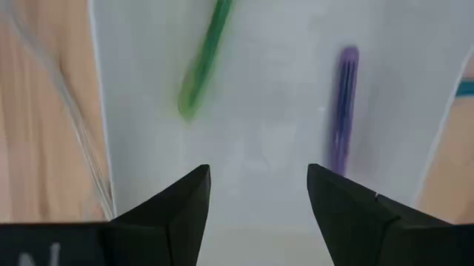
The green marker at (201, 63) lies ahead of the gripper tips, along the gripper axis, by 52 millimeters.
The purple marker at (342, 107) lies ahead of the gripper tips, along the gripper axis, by 53 millimeters.
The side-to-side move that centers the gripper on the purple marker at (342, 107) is 56 millimeters right.
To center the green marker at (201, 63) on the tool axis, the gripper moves 32 millimeters left and 47 millimeters up.
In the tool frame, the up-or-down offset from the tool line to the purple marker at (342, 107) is 20 millimeters up.
